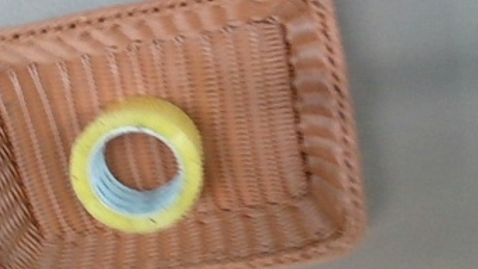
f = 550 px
**Question:** Relative to the tape, which way is the basket at (323, 111) in the photo: right or left?
Options: right | left
**Answer:** right

**Question:** Would the tape turn out narrow enough for fingers spreading to 23cm?
Options: No | Yes
**Answer:** Yes

**Question:** To head to the tape, should the basket at (323, 111) move down or up in the image?
Options: down | up
**Answer:** down

